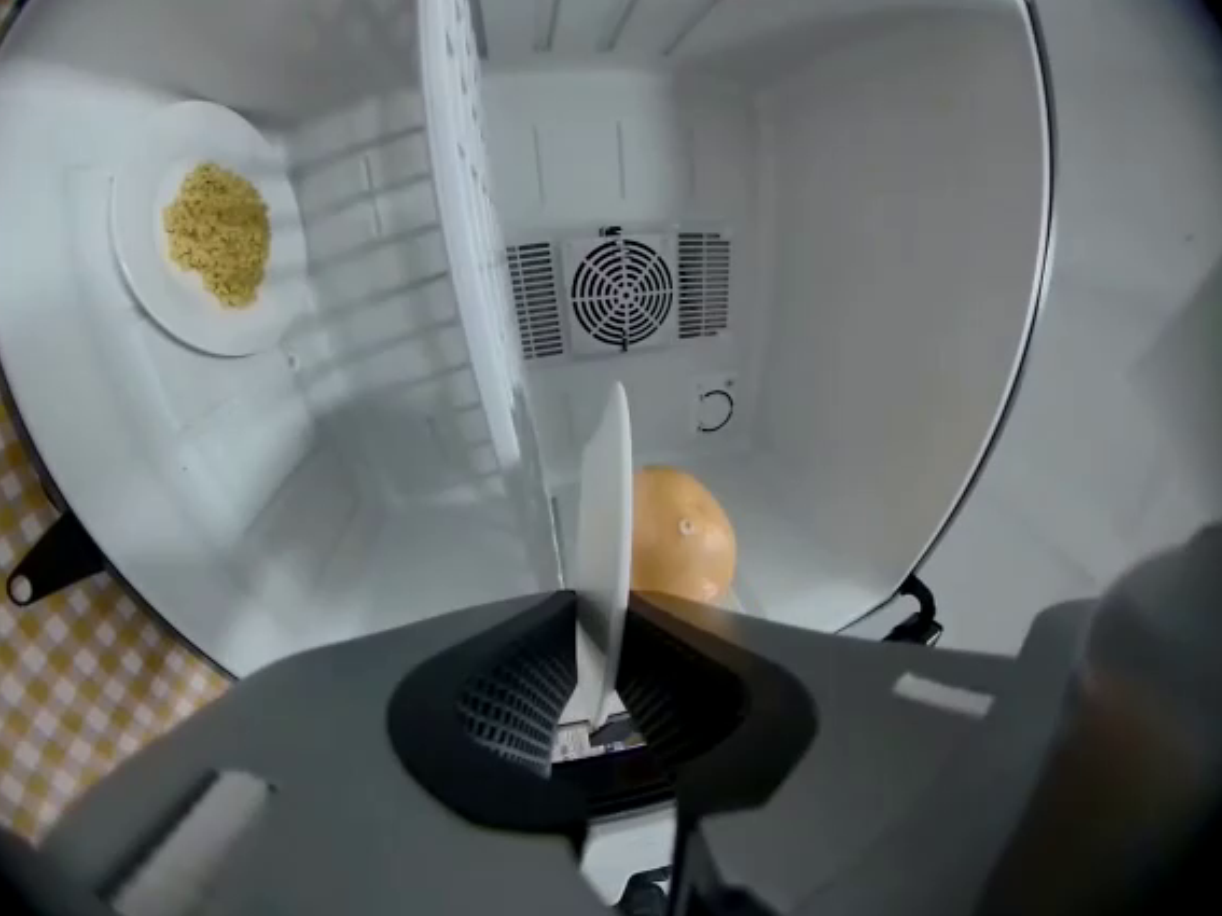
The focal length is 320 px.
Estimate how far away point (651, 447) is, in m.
0.315
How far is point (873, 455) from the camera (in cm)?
18.6
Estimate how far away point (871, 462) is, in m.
0.189
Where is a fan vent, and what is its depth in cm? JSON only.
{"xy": [617, 289], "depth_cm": 23.0}
